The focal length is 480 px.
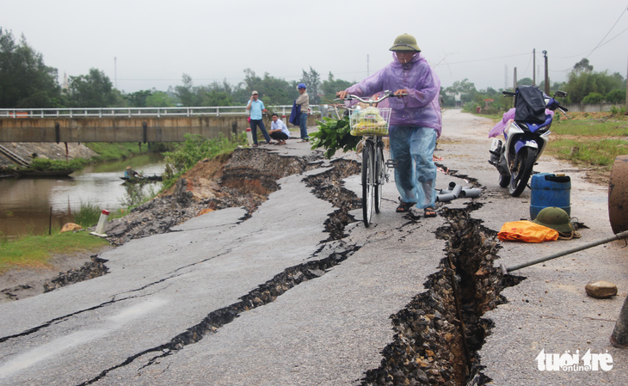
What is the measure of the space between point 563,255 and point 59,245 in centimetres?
627

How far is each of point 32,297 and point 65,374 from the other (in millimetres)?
2239

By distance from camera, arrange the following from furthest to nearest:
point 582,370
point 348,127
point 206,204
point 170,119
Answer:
point 170,119
point 206,204
point 348,127
point 582,370

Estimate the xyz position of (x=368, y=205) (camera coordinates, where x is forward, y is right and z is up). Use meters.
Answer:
(5.34, 0.61, -0.13)

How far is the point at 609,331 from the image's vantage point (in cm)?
259

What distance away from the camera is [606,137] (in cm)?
1638

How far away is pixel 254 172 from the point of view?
12914 mm

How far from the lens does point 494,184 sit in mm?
7590

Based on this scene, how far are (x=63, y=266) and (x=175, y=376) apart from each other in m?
4.45

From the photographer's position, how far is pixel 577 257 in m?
3.94

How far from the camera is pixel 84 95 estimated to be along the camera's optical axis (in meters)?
68.0

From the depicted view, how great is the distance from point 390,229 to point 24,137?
28.1 metres

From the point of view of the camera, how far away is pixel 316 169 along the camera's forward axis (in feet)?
33.5

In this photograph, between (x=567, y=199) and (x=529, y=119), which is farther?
(x=529, y=119)

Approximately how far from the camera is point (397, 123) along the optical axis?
17.7ft

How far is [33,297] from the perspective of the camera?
455cm

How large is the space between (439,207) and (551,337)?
138 inches

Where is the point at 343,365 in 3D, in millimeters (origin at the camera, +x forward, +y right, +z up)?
(2432, 150, -872)

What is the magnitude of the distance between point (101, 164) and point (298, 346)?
4536 cm

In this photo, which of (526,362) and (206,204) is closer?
(526,362)

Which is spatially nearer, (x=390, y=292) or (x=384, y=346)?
(x=384, y=346)

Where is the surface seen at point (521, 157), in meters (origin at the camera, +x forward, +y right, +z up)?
(6.25, 2.69, 0.46)

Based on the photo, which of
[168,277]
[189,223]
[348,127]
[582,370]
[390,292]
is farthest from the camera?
[189,223]
